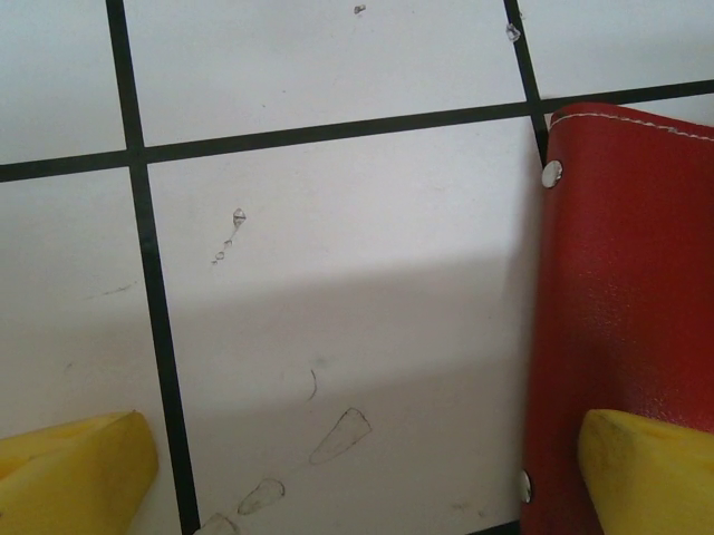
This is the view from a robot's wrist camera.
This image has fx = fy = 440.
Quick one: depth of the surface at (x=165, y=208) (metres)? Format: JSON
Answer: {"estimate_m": 0.099}
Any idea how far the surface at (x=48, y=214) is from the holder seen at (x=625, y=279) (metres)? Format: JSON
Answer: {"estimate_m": 0.130}
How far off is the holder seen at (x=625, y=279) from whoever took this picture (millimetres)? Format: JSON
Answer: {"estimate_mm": 100}
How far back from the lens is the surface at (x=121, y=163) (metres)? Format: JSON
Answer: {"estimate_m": 0.099}
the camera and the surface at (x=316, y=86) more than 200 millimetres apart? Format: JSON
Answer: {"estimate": false}
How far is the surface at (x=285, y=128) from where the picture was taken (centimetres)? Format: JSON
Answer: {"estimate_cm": 10.5}
